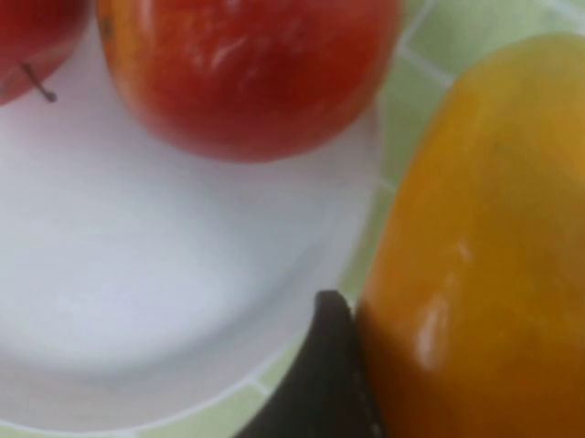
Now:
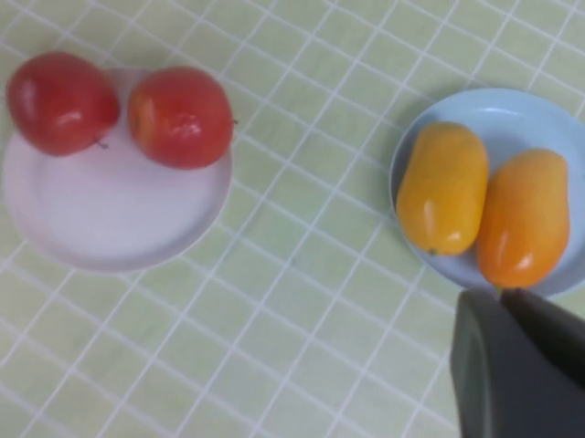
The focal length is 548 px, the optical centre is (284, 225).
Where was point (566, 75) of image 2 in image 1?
out of view
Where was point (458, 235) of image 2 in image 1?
out of view
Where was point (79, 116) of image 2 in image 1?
out of view
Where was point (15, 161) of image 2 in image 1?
out of view
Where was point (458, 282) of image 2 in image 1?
out of view
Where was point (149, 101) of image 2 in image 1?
out of view
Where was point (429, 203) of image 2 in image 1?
out of view
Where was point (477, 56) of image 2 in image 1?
out of view
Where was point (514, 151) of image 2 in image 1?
out of view
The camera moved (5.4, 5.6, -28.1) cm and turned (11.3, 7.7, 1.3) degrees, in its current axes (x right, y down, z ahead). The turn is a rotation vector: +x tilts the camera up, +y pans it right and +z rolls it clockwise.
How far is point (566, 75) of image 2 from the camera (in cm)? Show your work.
Match in image 1: out of view, so can't triangulate
Estimated depth ~ 50.7 cm
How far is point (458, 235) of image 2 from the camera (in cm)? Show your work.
Match in image 1: out of view, so can't triangulate
Estimated depth ~ 40.4 cm
